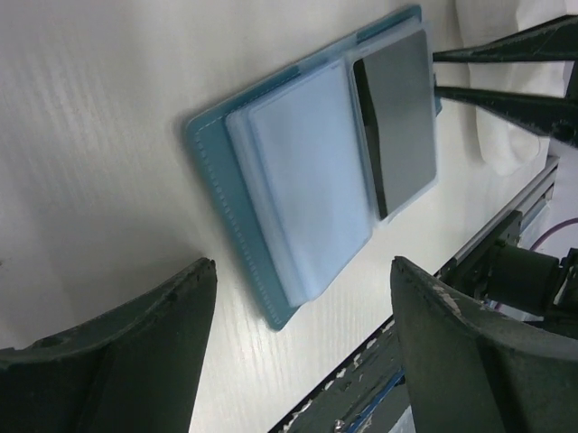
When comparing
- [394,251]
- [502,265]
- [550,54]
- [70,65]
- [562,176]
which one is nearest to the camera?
[70,65]

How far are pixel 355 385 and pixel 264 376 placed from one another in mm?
100

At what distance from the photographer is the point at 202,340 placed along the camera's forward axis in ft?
0.429

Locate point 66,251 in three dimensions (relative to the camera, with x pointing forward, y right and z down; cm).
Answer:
(11.5, -6.4, 1.0)

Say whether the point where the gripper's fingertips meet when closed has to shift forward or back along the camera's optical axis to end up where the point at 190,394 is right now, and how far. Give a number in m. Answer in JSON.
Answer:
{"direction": "back", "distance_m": 0.032}

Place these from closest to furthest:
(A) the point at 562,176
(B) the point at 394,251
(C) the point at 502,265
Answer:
1. (B) the point at 394,251
2. (C) the point at 502,265
3. (A) the point at 562,176

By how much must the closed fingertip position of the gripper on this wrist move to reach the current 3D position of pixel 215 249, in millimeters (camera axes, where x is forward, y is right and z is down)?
(5, -33, -6)

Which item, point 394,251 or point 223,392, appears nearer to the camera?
point 223,392

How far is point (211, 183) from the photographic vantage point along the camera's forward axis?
14.3 centimetres

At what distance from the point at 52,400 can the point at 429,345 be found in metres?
0.083

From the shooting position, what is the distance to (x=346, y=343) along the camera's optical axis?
0.246m

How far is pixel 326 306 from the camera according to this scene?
0.722ft

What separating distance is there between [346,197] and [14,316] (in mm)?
133

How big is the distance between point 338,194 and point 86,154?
0.346ft

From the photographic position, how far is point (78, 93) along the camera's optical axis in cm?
10.8

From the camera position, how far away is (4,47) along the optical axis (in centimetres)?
9.5

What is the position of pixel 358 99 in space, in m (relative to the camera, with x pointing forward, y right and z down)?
(0.175, 0.032, -0.053)

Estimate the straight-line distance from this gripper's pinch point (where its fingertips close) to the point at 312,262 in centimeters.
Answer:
3.2

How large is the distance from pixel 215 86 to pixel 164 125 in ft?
0.077

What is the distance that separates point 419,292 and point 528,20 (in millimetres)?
231

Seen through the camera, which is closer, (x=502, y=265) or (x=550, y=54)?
(x=550, y=54)

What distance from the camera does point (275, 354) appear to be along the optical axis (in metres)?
0.196

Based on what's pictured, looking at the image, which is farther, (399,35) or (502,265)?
(502,265)

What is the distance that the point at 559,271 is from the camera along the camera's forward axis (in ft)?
1.182

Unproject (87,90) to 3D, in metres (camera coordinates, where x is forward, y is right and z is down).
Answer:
(0.109, -0.056, -0.035)

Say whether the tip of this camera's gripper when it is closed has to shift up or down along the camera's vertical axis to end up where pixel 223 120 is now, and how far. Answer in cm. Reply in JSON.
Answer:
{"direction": "up", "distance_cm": 5.3}

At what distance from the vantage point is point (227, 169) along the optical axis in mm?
145
